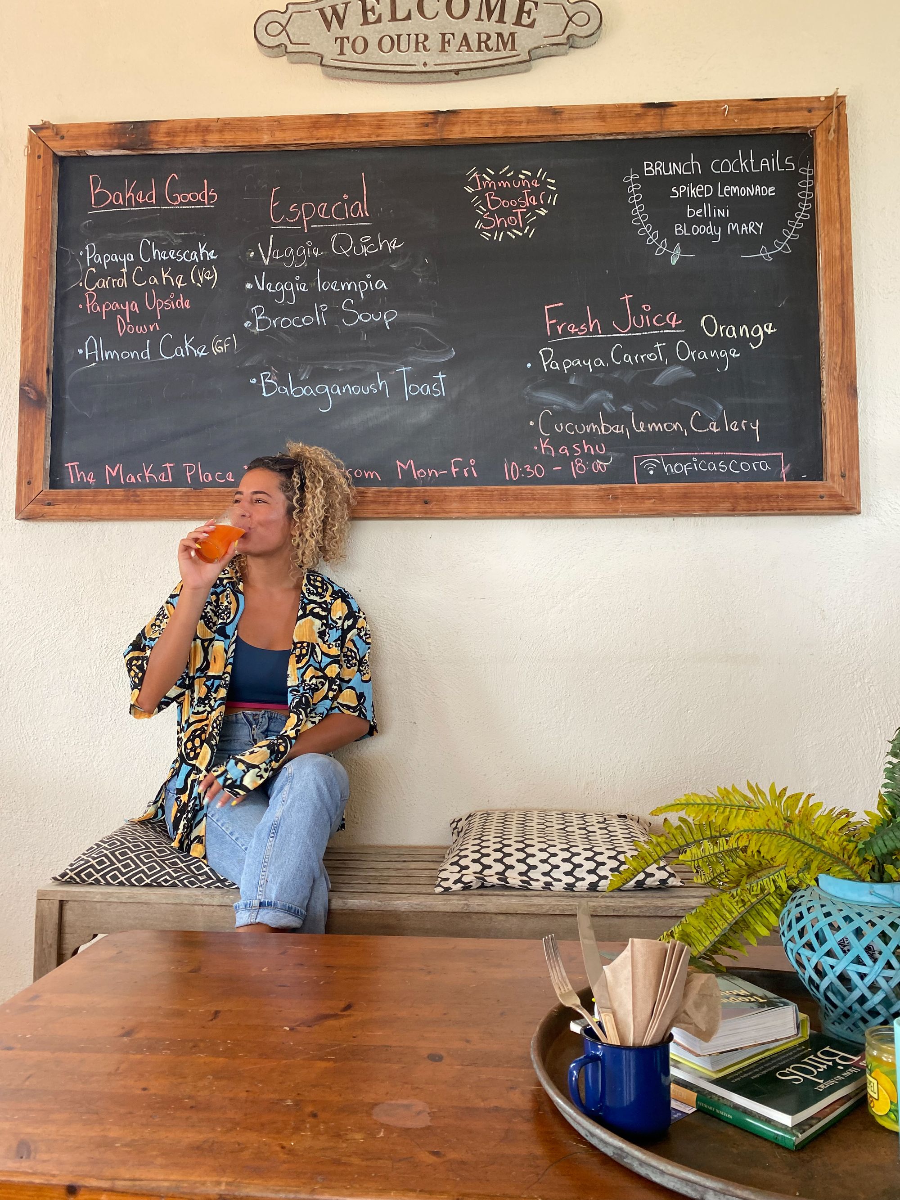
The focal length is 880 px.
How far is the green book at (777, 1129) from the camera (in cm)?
79.5
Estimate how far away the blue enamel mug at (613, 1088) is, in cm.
76.8
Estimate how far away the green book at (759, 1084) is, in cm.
84.6
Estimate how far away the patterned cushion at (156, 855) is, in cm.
190.2
